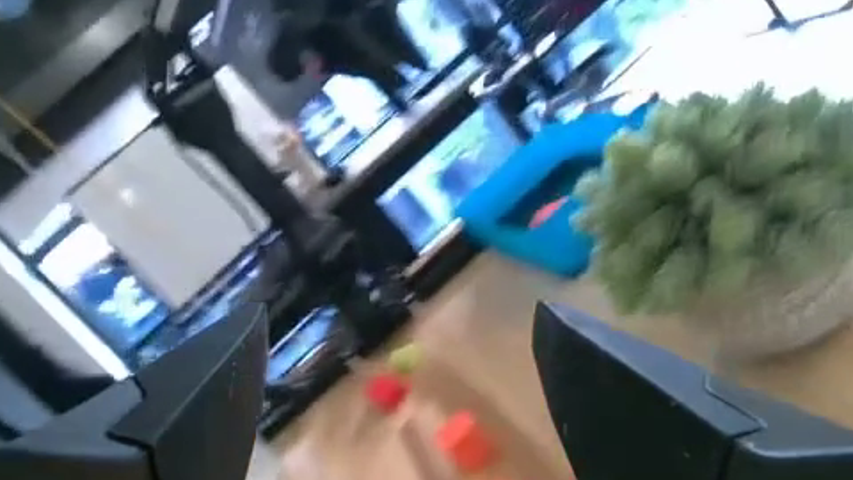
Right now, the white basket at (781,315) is 10.8 inches from the gripper tips.
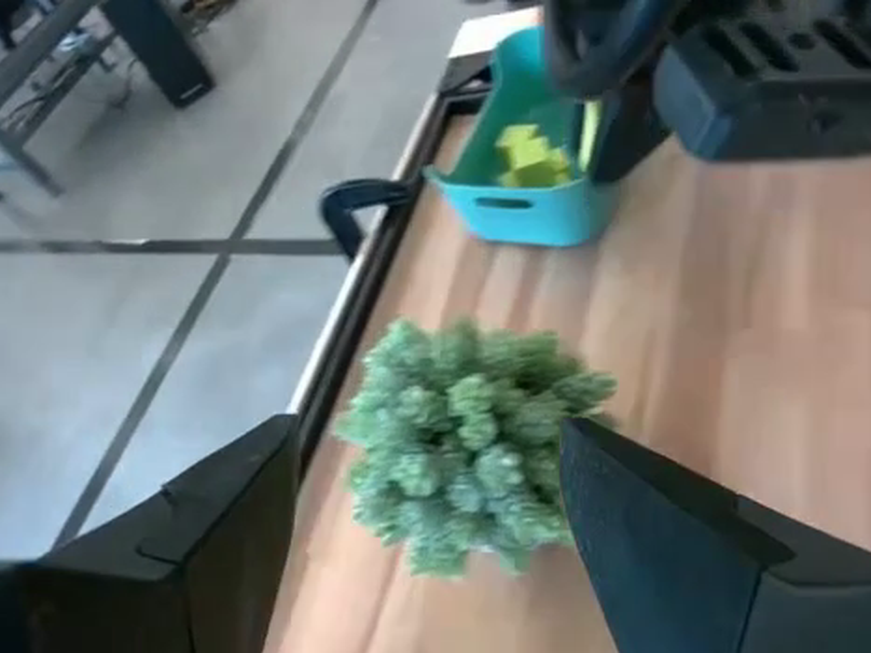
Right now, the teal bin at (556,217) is 15.2 inches from the gripper tips.
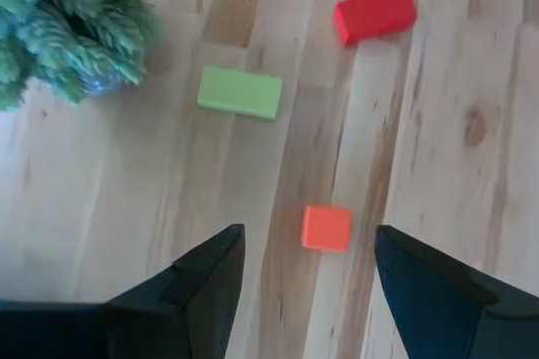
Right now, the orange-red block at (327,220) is 4.8 inches from the gripper tips.
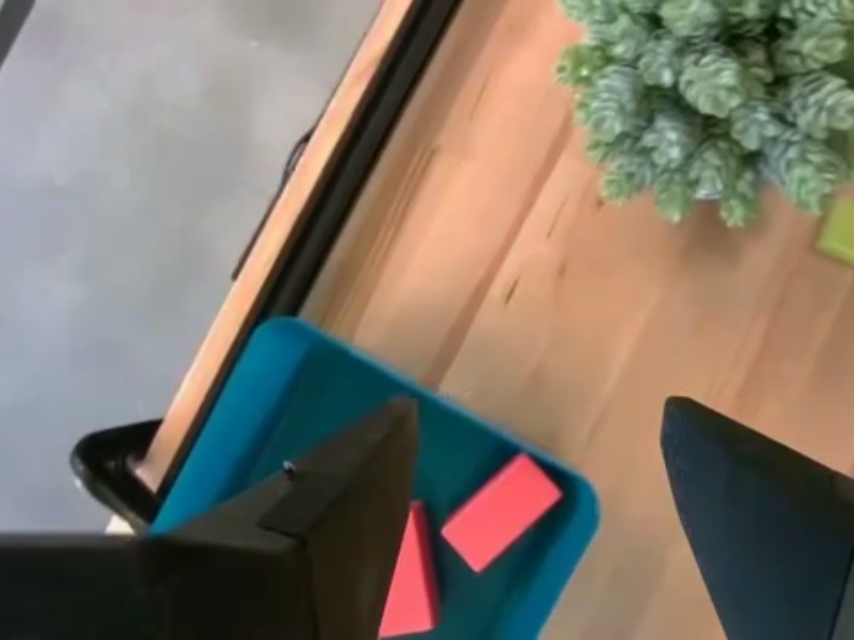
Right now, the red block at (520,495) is 7.9 inches from the gripper tips.
